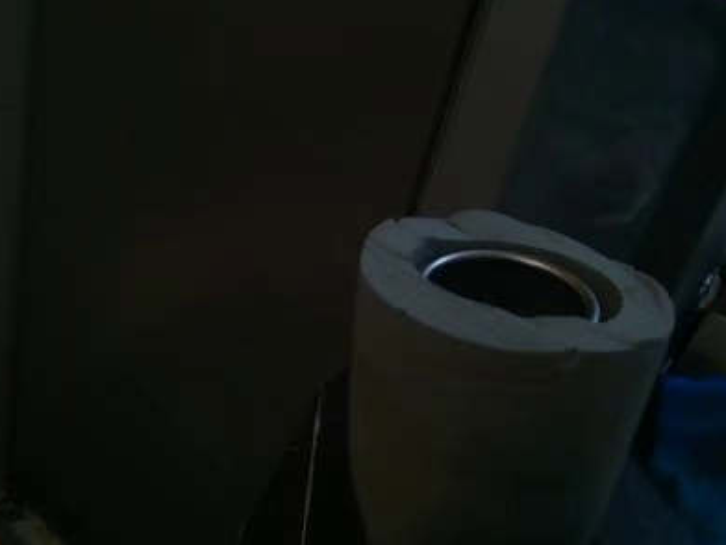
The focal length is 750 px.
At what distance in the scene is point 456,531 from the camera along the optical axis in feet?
0.205

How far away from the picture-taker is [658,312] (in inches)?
2.62

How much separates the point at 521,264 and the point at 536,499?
0.080ft

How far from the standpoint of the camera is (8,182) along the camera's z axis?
784mm

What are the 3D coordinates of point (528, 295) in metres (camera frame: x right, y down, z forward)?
(0.017, 0.002, 0.077)

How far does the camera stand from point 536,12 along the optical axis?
403 mm

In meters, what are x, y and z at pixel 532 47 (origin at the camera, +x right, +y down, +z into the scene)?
(0.095, -0.125, 0.410)

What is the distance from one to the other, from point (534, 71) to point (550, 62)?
0.034 feet

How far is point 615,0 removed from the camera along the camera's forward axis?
445 mm

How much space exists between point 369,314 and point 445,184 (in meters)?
0.409

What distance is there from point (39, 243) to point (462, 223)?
80.0 cm

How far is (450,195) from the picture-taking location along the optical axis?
0.465m

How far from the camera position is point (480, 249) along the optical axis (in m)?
0.078

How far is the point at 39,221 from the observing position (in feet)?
2.587

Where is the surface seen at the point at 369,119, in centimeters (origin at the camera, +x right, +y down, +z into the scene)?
(0.5, -10.0, 48.5)

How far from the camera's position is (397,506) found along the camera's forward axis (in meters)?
0.064
